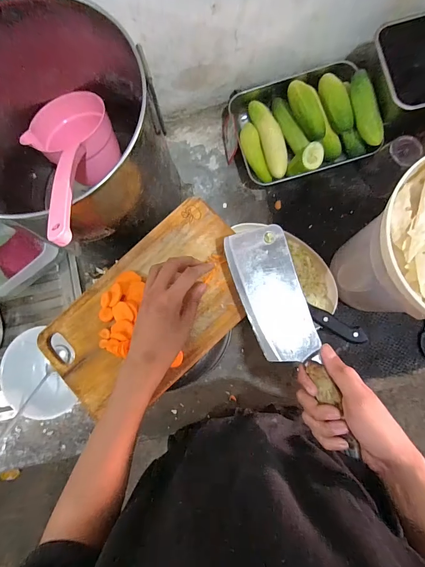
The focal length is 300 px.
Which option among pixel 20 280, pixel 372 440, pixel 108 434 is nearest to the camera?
pixel 372 440

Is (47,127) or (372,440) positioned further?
(47,127)

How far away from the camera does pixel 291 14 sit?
1.537 feet

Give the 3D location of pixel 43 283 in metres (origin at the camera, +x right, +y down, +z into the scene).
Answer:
(-0.341, 0.000, 0.607)

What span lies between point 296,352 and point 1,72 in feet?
1.801

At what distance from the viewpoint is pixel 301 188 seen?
0.586 metres

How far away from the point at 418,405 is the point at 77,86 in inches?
63.29

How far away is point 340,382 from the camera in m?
0.306

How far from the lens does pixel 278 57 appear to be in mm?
542

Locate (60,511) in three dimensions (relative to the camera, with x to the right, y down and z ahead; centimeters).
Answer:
(-16.1, 24.2, 31.9)

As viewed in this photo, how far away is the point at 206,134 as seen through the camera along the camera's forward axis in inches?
24.32

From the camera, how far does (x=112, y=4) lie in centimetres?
39.7

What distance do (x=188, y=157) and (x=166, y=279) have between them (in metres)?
0.362

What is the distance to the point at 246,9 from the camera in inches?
17.57

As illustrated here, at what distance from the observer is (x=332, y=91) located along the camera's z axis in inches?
20.62

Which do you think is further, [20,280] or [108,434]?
[20,280]

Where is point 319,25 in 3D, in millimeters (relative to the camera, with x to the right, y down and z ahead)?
(178, -428, 500)

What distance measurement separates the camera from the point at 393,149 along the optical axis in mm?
492

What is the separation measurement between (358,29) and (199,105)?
0.308 metres

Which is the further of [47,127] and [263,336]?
[47,127]

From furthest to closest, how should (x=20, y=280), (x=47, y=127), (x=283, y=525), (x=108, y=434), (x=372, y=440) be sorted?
(x=20, y=280), (x=47, y=127), (x=108, y=434), (x=372, y=440), (x=283, y=525)

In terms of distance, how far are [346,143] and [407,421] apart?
4.126 ft

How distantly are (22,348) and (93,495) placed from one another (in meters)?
0.342
